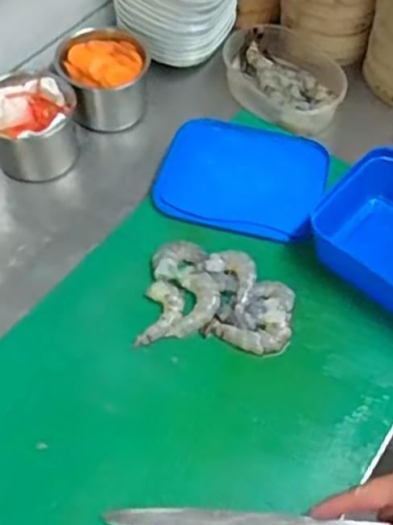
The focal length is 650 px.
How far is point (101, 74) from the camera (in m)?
0.846
